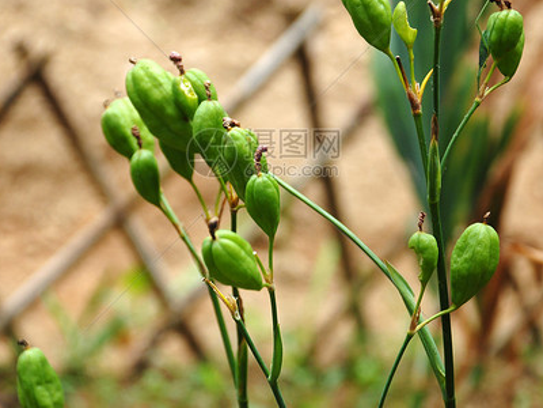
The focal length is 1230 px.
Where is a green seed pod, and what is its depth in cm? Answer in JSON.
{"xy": [158, 102], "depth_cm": 36.7}
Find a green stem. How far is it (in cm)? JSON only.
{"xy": [386, 274], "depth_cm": 36.0}
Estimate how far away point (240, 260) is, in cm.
34.8
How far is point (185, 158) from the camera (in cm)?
38.5
